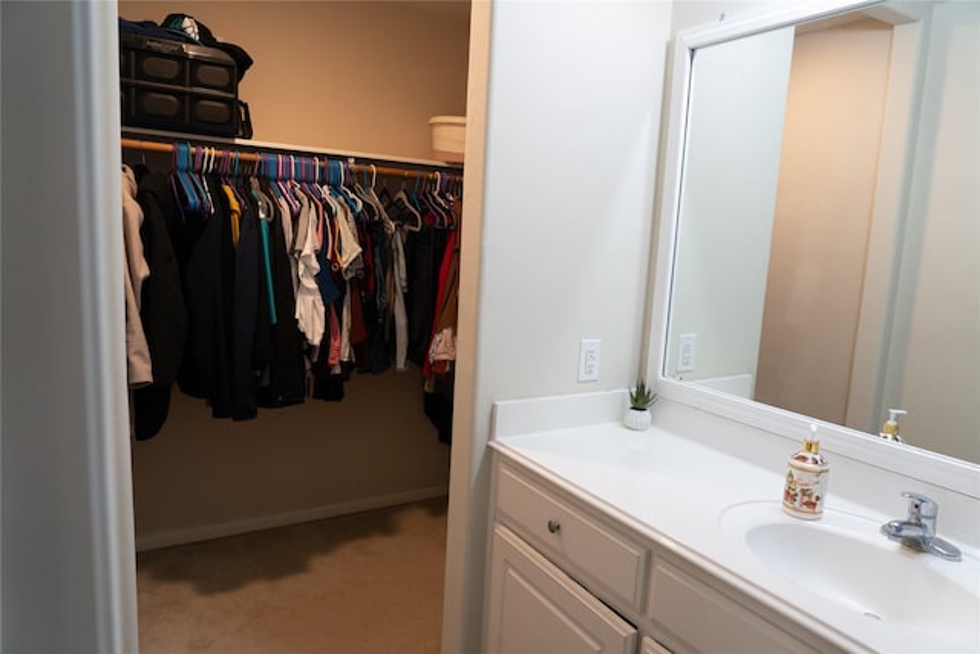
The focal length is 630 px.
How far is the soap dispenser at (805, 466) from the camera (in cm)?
132.0
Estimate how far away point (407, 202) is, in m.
2.758
